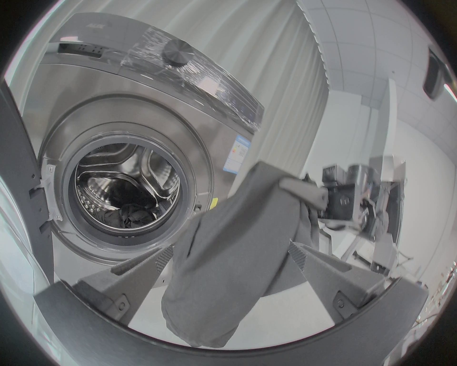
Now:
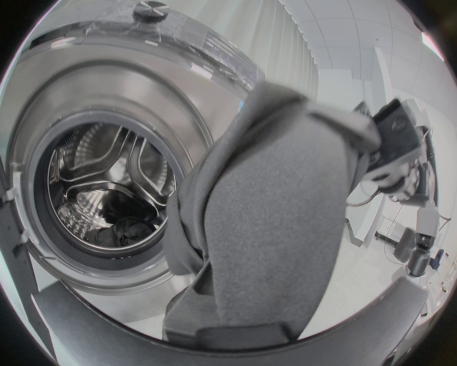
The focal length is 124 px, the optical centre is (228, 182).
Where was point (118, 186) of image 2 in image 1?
[126, 177]
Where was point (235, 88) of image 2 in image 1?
[235, 125]
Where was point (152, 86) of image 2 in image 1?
[174, 123]
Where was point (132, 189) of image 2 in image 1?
[138, 180]
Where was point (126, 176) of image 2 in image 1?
[135, 169]
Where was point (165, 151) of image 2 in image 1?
[177, 168]
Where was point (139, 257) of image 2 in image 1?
[141, 238]
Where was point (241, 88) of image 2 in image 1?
[240, 125]
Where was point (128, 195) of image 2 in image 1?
[134, 185]
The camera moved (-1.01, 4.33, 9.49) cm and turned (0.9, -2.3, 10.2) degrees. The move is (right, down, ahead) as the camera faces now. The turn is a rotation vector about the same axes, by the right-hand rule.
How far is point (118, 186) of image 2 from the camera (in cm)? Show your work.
Same point in image 1: (126, 177)
Lens distortion: too large to triangulate
Depth by eye ≈ 35.6 cm
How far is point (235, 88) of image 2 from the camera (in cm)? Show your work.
Same point in image 1: (235, 125)
Lens distortion: too large to triangulate
Depth by eye ≈ 21.1 cm
